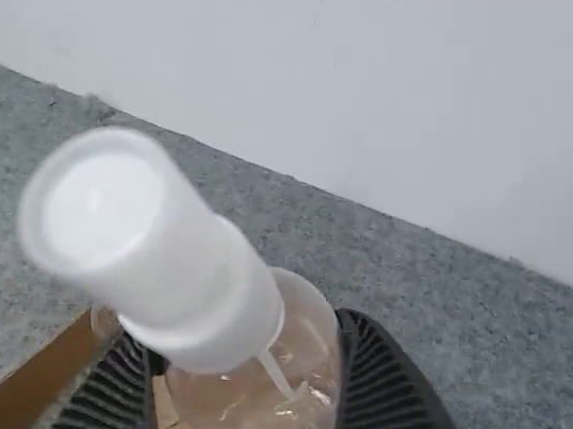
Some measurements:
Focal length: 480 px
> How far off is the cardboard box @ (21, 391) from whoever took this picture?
Approximately 24.8 cm.
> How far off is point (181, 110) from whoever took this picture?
Approximately 45.7 cm.
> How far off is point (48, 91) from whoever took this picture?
Approximately 51.5 cm.
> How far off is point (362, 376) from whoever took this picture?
Approximately 9.8 cm.
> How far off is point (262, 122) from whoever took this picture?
Approximately 42.5 cm.
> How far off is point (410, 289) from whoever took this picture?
Approximately 36.2 cm.
